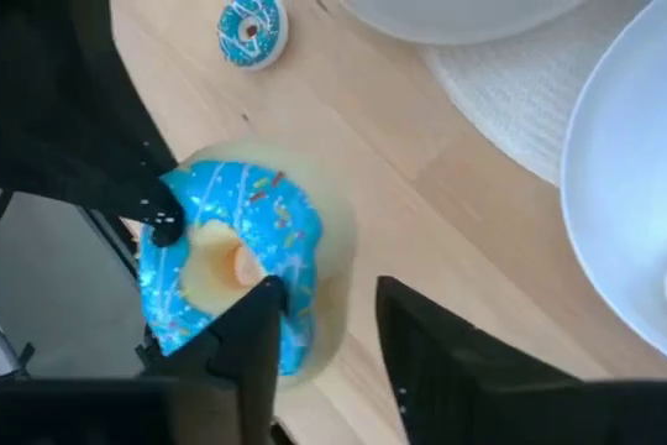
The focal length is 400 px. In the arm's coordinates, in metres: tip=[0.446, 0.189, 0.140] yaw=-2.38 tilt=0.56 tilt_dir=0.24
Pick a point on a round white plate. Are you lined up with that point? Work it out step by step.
Round white plate: at (628, 150)
Where the gripper would land: (339, 287)
Gap right in the image ≈ 0.089 m
Gap up in the image ≈ 0.046 m
Image right, in the arm's axes = (cos(yaw), sin(yaw)) = (cos(-2.38), sin(-2.38)) = (-0.724, -0.690)
Image up, in the arm's axes = (-sin(yaw), cos(yaw)) = (0.690, -0.724)
Move = gap right × image right + gap up × image up = 0.089 × (-0.724, -0.690) + 0.046 × (0.690, -0.724) = (-0.033, -0.095) m
New position = tip + move = (0.446, 0.189) + (-0.033, -0.095) = (0.413, 0.094) m
Distance to move = √((-0.033)² + (-0.095)²) = 0.101 m
Lined up (within 0.02 m)? 0.101 ≥ 0.02, so no
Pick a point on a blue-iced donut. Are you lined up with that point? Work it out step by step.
Blue-iced donut: at (252, 24)
Where the gripper would land: (339, 287)
Gap right in the image ≈ -0.111 m
Gap up in the image ≈ 0.131 m
Image right, in the arm's axes = (cos(yaw), sin(yaw)) = (cos(-2.38), sin(-2.38)) = (-0.724, -0.690)
Image up, in the arm's axes = (-sin(yaw), cos(yaw)) = (0.690, -0.724)
Move = gap right × image right + gap up × image up = -0.111 × (-0.724, -0.690) + 0.131 × (0.690, -0.724) = (0.171, -0.018) m
New position = tip + move = (0.446, 0.189) + (0.171, -0.018) = (0.617, 0.171) m
Distance to move = √(0.171² + (-0.018)²) = 0.172 m
Lined up (within 0.02 m)? 0.172 ≥ 0.02, so no
